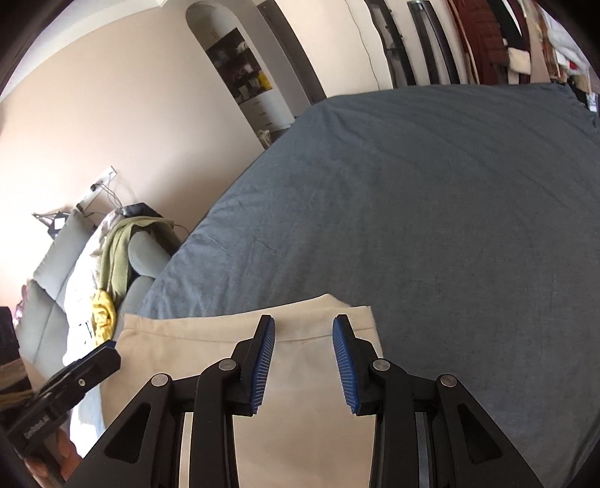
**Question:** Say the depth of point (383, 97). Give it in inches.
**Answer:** About 29.4 inches.

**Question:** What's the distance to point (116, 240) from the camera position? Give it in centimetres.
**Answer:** About 76.3 centimetres.

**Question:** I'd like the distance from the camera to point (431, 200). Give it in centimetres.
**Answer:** About 33.1 centimetres.

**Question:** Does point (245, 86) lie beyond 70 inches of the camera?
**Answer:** Yes.

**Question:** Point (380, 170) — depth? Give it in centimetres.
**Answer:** About 43.5 centimetres.

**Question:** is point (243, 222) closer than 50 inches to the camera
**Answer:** Yes.

